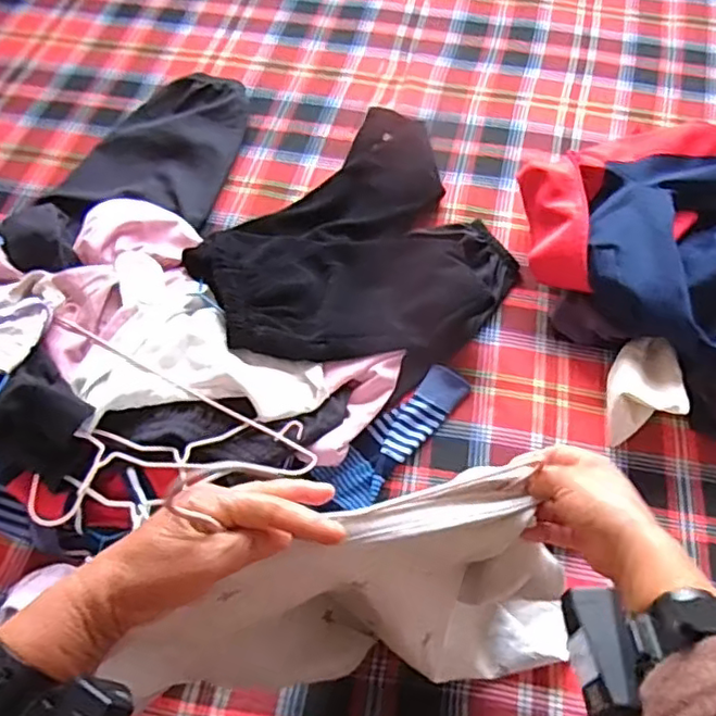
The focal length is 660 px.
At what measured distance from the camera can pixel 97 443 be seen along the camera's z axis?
2.404ft

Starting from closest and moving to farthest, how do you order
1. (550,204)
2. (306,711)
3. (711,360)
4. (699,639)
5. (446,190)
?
(699,639) < (306,711) < (711,360) < (550,204) < (446,190)

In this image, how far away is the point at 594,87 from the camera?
110.2 cm

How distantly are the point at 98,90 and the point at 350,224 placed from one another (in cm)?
51.8

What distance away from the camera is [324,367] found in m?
0.80

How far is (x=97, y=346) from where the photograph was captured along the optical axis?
78.4cm

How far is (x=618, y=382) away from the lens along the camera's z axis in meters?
0.79

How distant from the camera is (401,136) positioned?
101.6cm

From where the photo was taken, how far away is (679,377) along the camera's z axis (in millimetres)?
782

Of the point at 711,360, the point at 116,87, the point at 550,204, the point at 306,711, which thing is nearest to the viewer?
the point at 306,711

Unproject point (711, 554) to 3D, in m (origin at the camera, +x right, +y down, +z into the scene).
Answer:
(0.408, 0.227, 0.736)

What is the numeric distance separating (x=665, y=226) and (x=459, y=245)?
0.879ft

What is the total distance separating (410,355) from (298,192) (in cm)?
35.4

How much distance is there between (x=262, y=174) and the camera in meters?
1.03

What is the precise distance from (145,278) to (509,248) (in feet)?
1.63

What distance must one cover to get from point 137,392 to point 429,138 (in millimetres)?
588

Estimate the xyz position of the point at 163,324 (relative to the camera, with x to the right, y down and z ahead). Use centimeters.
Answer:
(-22.9, -4.0, 79.9)

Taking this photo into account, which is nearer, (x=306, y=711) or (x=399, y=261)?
(x=306, y=711)

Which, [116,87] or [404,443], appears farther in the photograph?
[116,87]

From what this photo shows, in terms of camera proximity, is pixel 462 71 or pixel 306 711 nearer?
pixel 306 711

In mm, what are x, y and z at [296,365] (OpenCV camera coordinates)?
(-72, 9, 791)

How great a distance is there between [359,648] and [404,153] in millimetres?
693

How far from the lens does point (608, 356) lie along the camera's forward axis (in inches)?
33.20
